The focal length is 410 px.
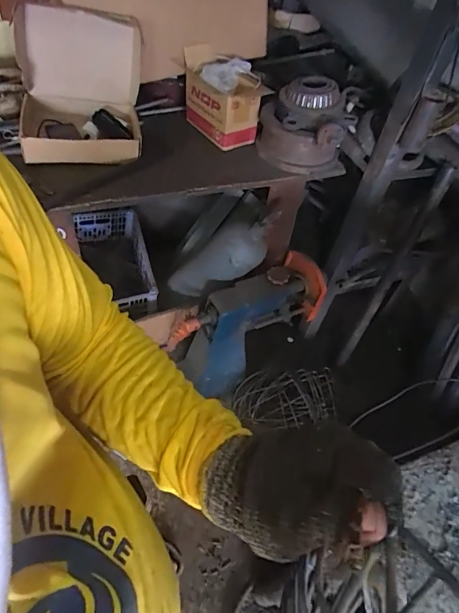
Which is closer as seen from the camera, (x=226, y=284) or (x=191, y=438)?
(x=191, y=438)

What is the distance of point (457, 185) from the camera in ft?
3.416

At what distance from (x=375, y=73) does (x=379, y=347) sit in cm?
108.0

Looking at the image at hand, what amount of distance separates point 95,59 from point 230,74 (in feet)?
1.128

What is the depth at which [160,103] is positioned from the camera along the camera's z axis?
1186mm

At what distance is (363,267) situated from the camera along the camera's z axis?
4.498 ft

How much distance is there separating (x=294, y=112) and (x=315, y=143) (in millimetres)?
91

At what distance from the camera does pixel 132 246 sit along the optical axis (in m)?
1.555

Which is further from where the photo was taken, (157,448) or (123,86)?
(123,86)

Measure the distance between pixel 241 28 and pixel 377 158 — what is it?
1.682 feet

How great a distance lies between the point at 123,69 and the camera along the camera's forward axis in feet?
3.140

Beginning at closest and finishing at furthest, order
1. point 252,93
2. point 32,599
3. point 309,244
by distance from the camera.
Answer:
point 32,599
point 252,93
point 309,244

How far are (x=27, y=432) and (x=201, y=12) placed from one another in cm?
128.1

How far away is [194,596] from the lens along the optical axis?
1128mm

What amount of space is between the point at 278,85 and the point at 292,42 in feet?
1.144

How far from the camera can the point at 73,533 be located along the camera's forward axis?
26.8 centimetres

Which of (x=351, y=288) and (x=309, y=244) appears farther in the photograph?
(x=309, y=244)

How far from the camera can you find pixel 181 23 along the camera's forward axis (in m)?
1.210

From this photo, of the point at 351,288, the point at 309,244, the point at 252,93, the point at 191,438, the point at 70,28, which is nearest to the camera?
the point at 191,438

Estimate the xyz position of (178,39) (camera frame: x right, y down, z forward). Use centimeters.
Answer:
(-17.2, -89.8, 128.2)

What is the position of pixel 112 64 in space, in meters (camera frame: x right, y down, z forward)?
(-0.289, -0.597, 0.940)

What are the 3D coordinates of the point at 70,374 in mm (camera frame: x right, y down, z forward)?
(-132, 55, 339)

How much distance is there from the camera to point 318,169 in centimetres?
102.3
